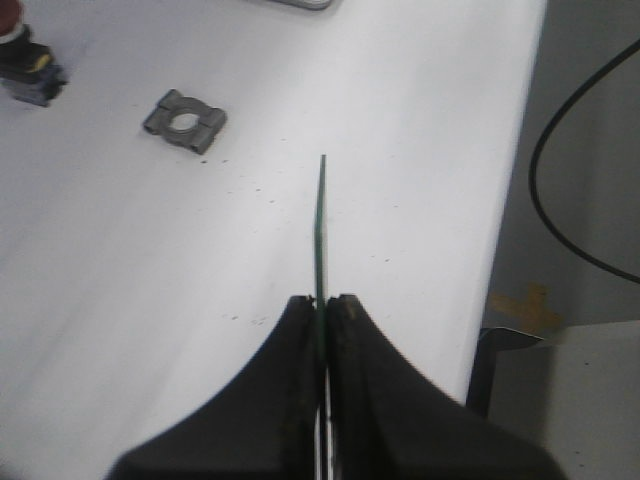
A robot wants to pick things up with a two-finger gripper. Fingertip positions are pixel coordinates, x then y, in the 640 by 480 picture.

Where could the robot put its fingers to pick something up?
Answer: [[144, 109], [229, 139]]

